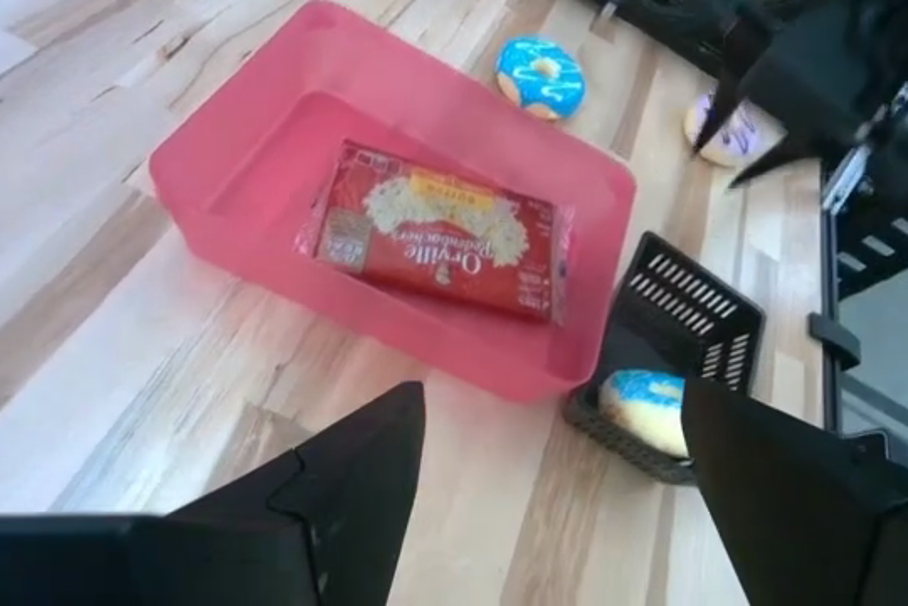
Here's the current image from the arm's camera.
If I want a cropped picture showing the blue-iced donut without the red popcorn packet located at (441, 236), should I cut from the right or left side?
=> left
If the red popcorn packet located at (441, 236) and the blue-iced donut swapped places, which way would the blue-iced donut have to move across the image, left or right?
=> left
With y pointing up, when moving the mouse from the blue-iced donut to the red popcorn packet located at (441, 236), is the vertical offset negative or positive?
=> positive
